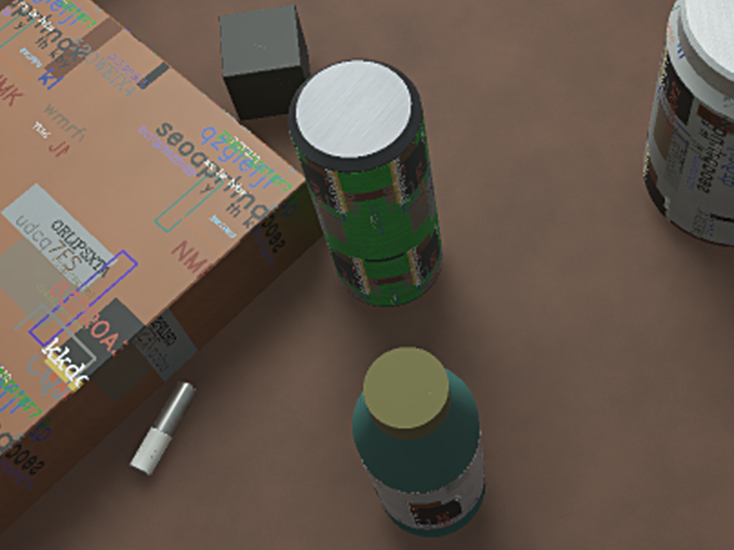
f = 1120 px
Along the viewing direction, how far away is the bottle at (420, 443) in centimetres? 40.0
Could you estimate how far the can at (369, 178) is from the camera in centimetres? 43.1
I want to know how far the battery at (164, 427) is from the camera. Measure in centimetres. 51.9
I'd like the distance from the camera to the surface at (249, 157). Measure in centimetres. 52.7
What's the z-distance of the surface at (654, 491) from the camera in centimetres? 48.7
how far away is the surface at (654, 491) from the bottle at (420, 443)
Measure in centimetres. 14.3
